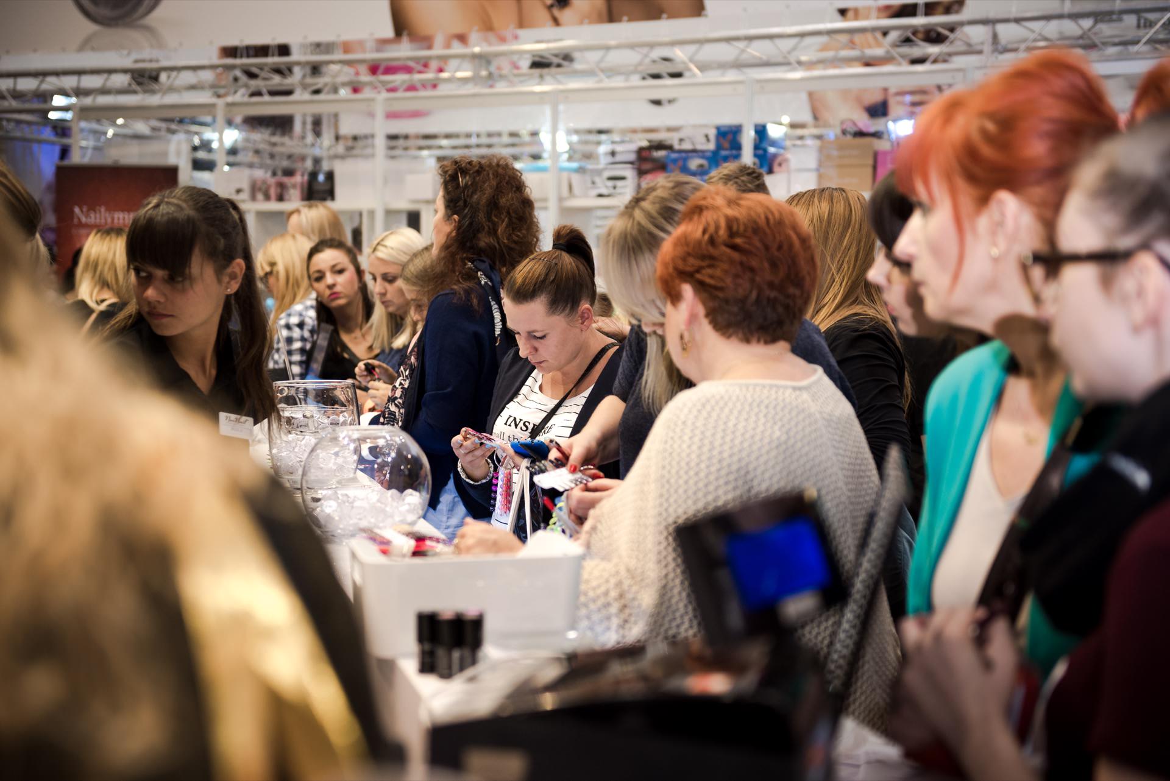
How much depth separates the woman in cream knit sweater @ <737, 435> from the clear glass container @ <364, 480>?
58 cm.
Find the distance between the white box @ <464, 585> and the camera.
209 cm.
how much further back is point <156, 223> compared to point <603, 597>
113 cm.
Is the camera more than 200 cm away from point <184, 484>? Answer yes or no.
No.
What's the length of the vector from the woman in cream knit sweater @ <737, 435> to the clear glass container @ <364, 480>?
86 cm.
